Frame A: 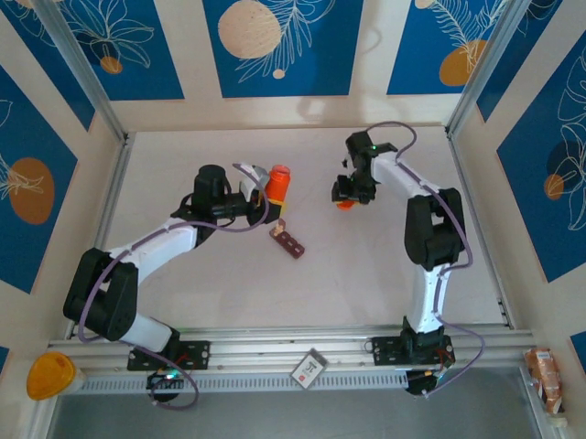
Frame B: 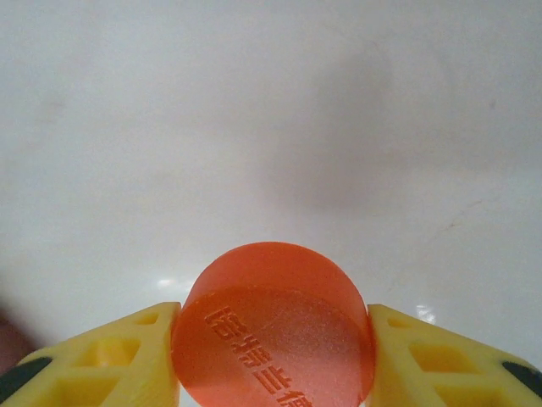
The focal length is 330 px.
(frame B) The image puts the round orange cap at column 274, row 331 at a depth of 73 mm.
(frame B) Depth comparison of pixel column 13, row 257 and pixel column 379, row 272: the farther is pixel column 13, row 257.
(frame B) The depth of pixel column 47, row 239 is 178 mm.
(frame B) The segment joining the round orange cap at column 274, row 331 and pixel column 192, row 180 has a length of 92 mm.
